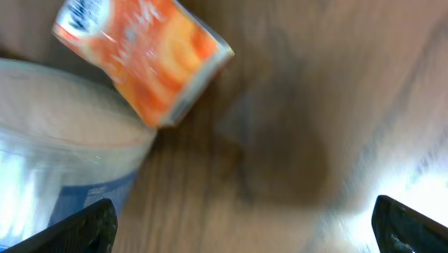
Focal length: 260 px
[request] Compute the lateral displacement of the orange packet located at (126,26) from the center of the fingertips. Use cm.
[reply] 5.1 centimetres to the left.
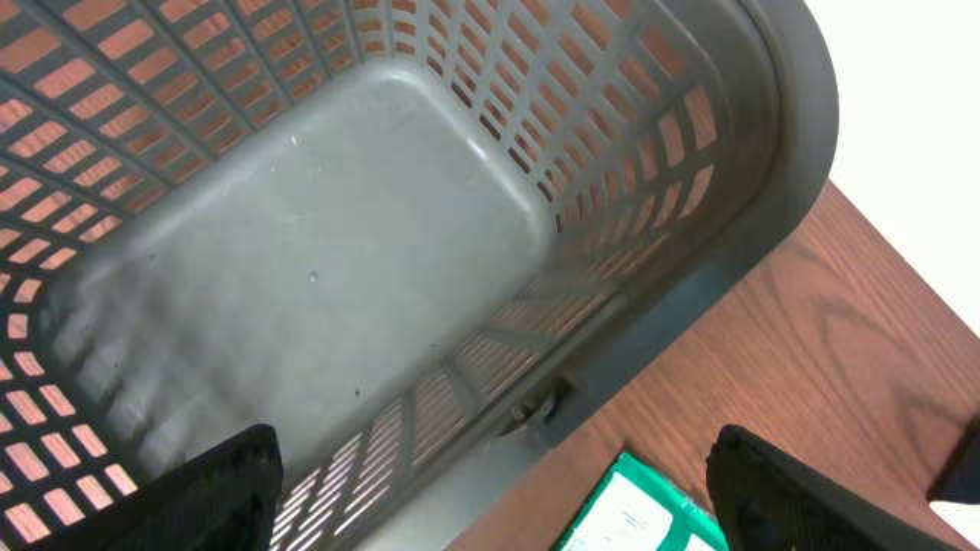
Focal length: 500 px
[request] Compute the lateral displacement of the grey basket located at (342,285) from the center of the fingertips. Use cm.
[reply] 12.3 centimetres to the left.
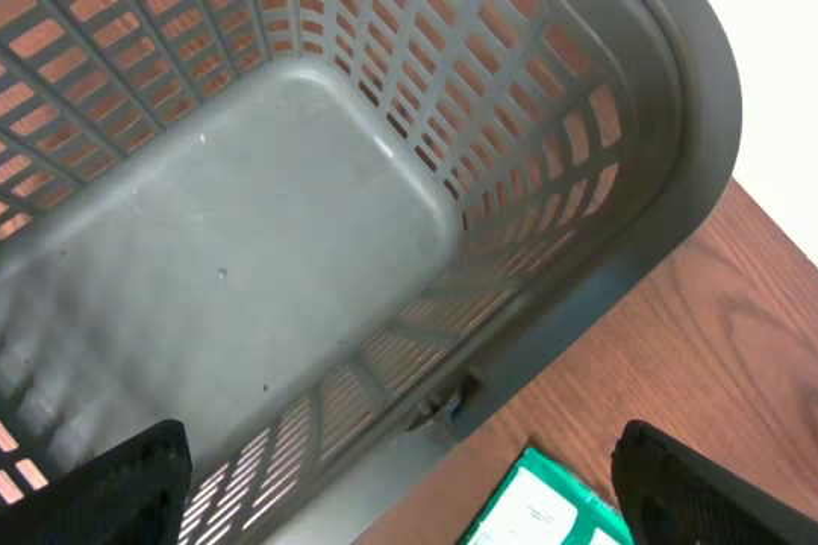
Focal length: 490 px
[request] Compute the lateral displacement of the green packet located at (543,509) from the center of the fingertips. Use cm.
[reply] 11.9 centimetres to the right.
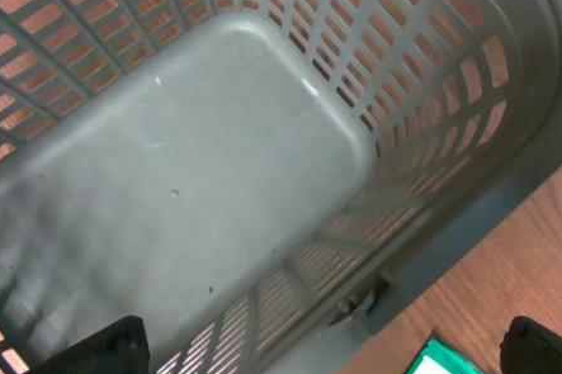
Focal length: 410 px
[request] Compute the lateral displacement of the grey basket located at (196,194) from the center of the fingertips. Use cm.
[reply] 12.6 centimetres to the left.
